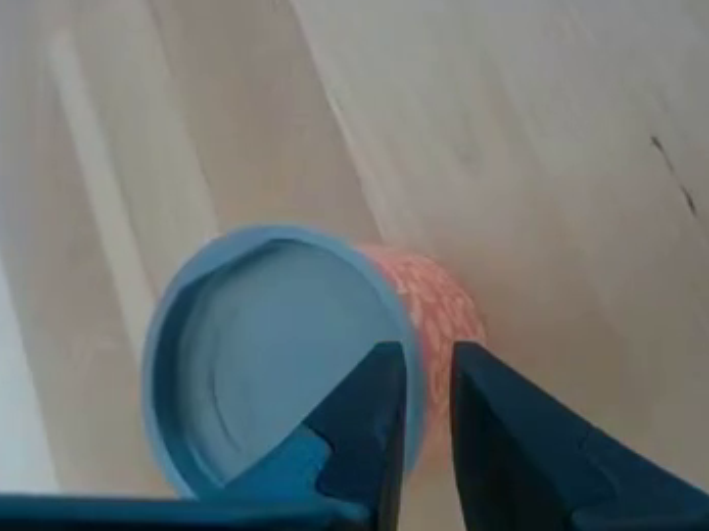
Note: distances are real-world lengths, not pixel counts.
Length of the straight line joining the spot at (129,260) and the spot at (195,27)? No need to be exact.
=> The distance is about 8 centimetres.
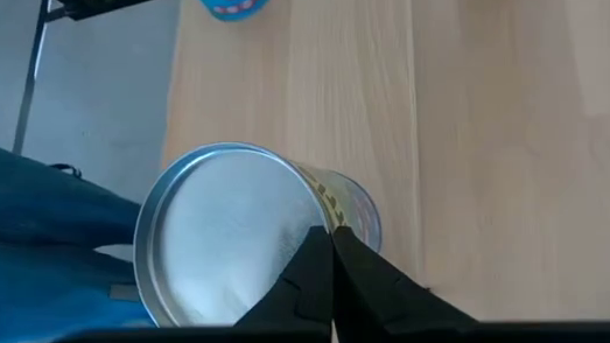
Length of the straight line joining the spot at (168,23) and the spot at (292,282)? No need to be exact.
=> The distance is about 184 centimetres.
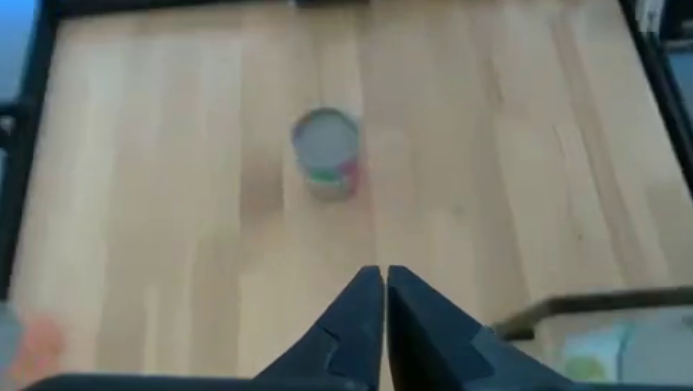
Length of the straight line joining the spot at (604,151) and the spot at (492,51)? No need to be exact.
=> The distance is about 17 centimetres.
